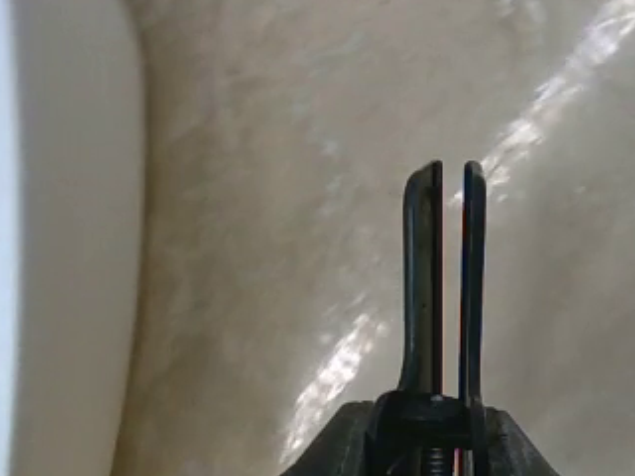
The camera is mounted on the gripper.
> More than 120mm between the camera and the spot at pixel (131, 163)?
[A] Yes
[B] No
[A] Yes
> From where this photo was taken, how far away is the spot at pixel (72, 155)?
[A] 179mm
[B] 362mm
[A] 179mm
> Camera distance of the spot at pixel (203, 290)?
[A] 238mm
[B] 59mm
[C] 119mm
[D] 29mm
[A] 238mm
> Tell me the distance between the camera and the spot at pixel (266, 294).
[A] 109mm
[B] 230mm
[B] 230mm
> From the camera, how far is the spot at pixel (14, 82)?
[A] 158mm
[B] 76mm
[A] 158mm
> Depth of the spot at pixel (350, 181) from the viewer?
[A] 121mm
[B] 217mm
[B] 217mm
